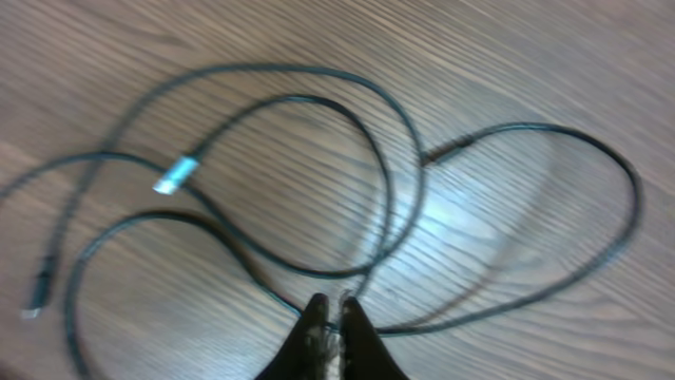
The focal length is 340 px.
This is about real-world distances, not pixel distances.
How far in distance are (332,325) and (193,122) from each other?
0.172 meters

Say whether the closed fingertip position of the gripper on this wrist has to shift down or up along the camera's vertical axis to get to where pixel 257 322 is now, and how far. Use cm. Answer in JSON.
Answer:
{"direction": "down", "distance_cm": 6.0}

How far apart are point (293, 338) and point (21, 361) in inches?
11.27

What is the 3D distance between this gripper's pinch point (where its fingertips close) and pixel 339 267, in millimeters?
152

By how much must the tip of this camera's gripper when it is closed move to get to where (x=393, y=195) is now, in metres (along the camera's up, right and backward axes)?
(0.030, 0.040, -0.150)

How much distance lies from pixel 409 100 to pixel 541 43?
0.348 feet

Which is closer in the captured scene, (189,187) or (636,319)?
(189,187)

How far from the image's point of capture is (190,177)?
238 millimetres

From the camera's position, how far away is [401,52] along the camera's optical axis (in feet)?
0.794

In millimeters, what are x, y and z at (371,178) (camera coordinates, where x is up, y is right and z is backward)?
(9, 23, -244)

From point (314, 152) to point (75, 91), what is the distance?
6.67 inches

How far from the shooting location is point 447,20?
0.243 metres

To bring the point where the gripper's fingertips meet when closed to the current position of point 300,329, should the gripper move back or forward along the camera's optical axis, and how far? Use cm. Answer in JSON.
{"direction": "back", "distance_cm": 2.4}

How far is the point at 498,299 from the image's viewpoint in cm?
25.2

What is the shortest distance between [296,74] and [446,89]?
0.351 ft

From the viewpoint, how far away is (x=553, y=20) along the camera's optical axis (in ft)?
0.808

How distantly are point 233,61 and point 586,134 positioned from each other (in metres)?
0.261

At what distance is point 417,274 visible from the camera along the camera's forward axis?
24.8 cm

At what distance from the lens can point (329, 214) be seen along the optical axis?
9.60 inches

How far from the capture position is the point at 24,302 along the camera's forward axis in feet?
0.774

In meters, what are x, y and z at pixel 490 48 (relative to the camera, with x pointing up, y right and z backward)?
(0.103, 0.109, -0.245)

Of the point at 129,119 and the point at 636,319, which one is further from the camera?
the point at 636,319

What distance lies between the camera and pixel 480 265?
0.251 metres

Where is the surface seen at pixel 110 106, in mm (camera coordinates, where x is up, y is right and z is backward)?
(59, -158, -234)
